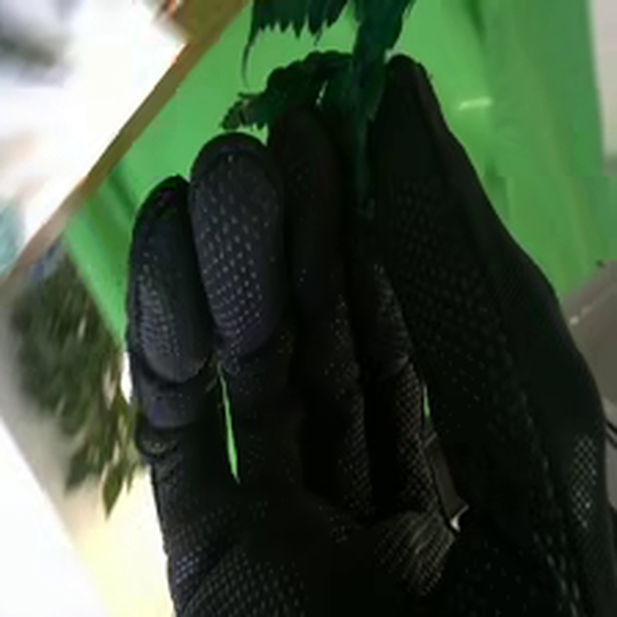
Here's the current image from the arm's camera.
Operator: How far does pixel (106,130) lie from the point of view of this shot?
Robot: Approximately 13.9 inches.
Operator: Pixel (86,180) — depth?
Robot: Approximately 15.6 inches.
Operator: Please report the distance between the lens and pixel (136,81).
Robot: Approximately 13.0 inches.
Operator: how about pixel (497,185), is it farther than 60 inches from the camera
Robot: No.
Operator: Which of pixel (108,61) or pixel (75,169) is the shorter distance from the camera?
Robot: Pixel (108,61).
Operator: the depth at pixel (114,119)?
Robot: Approximately 13.8 inches.
